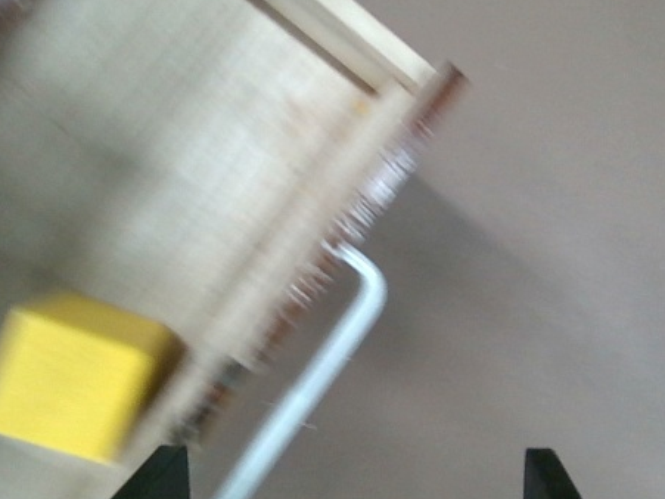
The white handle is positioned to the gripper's left.
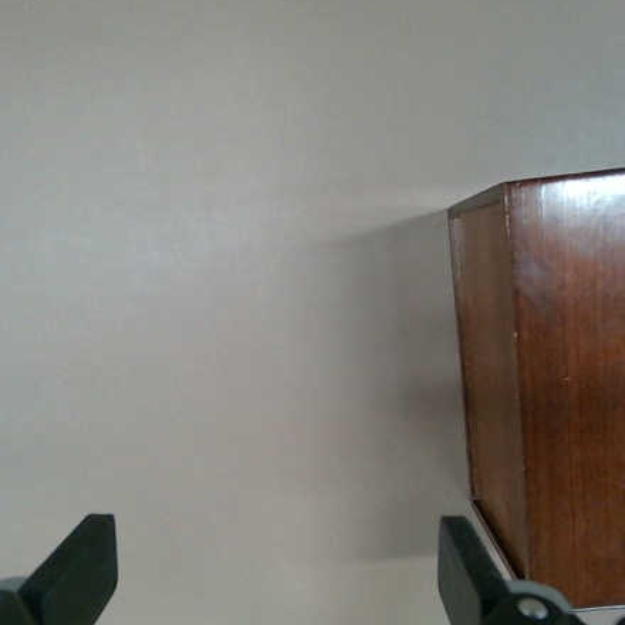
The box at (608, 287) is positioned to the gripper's right.
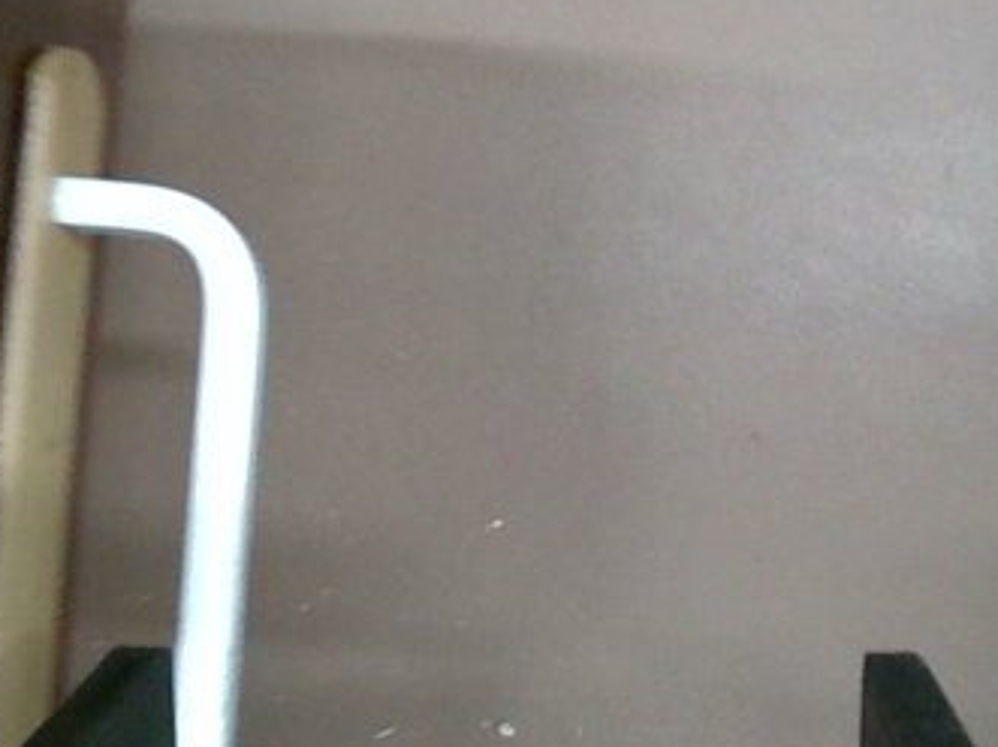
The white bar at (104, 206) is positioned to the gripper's left.
